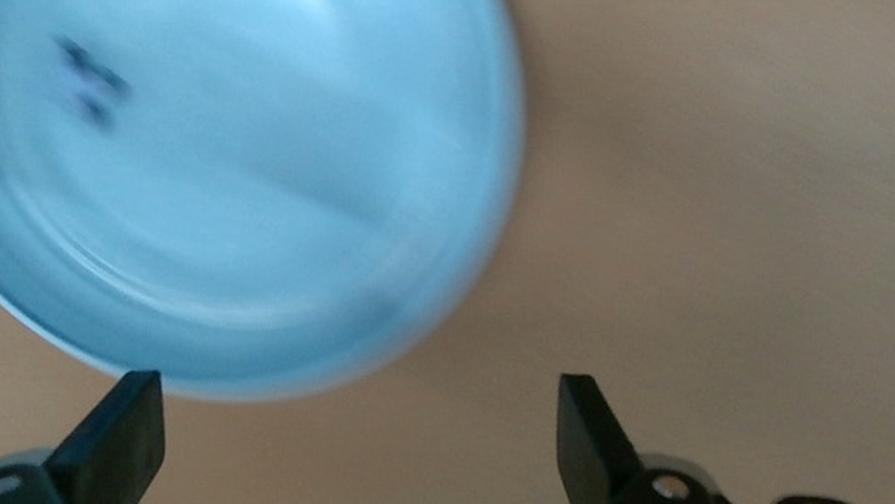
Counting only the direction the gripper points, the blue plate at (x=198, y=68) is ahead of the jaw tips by 2.6 inches.
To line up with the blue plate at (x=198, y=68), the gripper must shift left.
